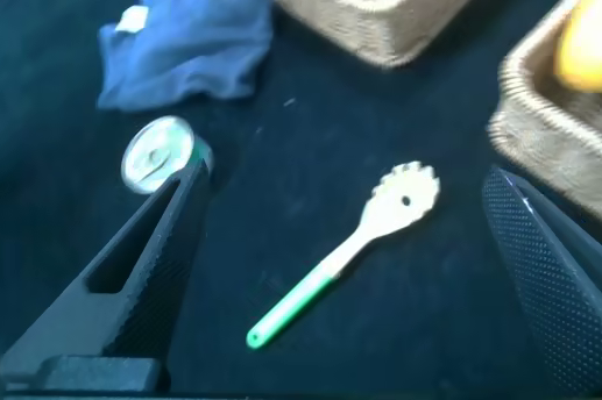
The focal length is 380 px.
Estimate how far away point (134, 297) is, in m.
0.079
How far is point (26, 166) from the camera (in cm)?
40.8
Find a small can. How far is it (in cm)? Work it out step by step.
Position in the image: (161, 145)
Endpoints: (123, 181), (189, 125)
Size in pixels = √((189 - 123)² + (181 - 125)²) = 87 px
Actual size ≈ 7.3 cm
Depth = focal length × actual size / size in pixels = 380 × 7.3 / 87 = 31.9 cm
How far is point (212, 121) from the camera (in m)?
0.354
